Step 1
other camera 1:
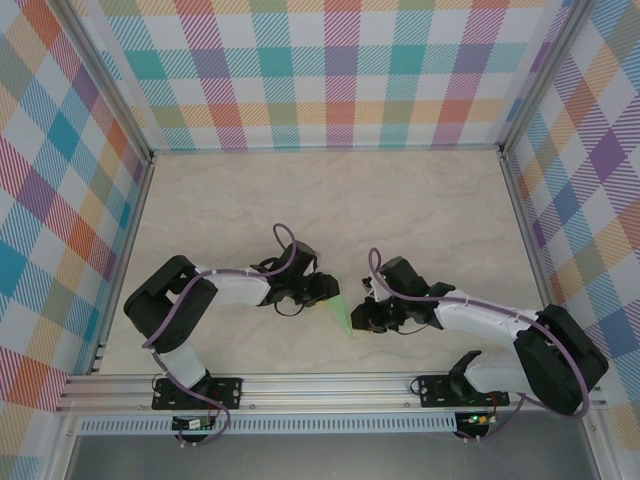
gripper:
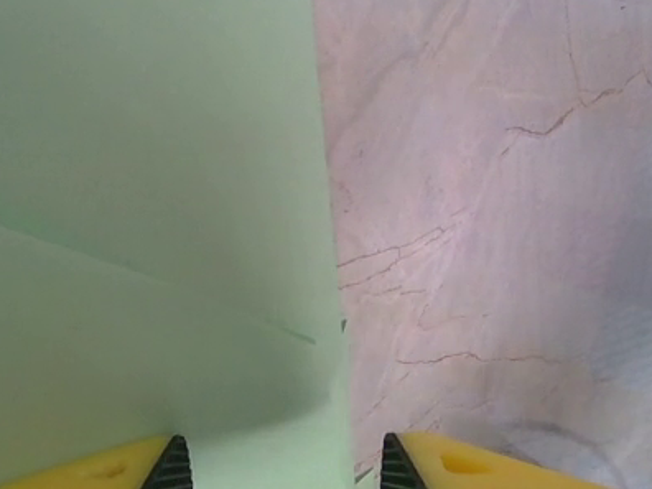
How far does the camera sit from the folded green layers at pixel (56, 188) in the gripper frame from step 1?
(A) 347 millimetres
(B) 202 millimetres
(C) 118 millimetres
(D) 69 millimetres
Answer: (D) 69 millimetres
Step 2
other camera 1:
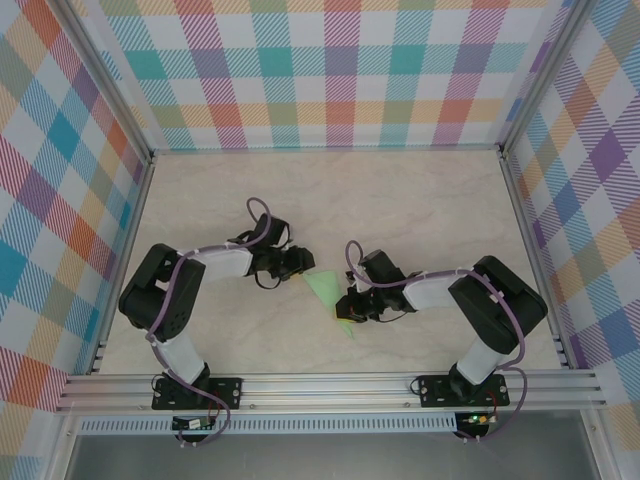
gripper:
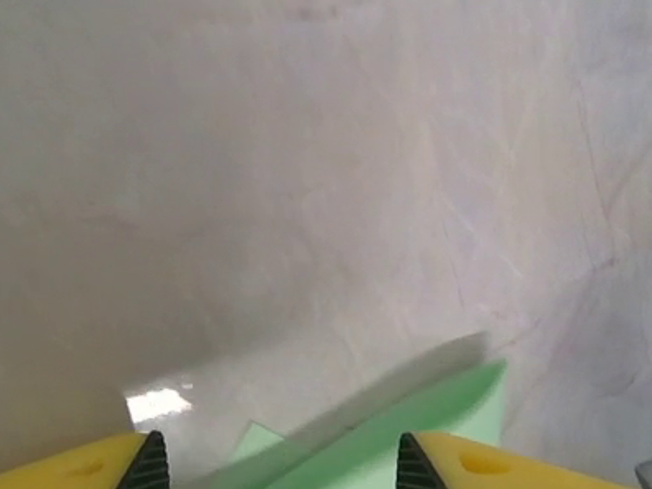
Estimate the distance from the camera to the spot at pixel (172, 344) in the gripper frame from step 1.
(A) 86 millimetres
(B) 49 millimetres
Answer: (A) 86 millimetres
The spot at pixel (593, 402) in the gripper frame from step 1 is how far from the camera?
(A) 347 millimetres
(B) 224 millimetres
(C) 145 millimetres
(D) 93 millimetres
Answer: (B) 224 millimetres
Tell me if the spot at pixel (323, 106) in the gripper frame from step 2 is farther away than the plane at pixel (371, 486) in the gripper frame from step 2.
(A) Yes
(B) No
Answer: (B) No
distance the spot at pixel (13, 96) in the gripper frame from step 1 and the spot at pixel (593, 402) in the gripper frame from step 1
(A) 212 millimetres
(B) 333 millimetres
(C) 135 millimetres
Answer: (A) 212 millimetres
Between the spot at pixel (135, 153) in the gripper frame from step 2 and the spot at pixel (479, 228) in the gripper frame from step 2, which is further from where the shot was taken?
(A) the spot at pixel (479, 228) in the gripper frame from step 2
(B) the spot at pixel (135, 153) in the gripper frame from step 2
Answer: (A) the spot at pixel (479, 228) in the gripper frame from step 2
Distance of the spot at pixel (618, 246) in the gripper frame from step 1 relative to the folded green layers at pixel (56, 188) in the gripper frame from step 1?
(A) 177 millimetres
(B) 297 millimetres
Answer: (A) 177 millimetres
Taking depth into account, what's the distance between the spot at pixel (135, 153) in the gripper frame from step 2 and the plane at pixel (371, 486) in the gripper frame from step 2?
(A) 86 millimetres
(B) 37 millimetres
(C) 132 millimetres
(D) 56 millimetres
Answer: (A) 86 millimetres
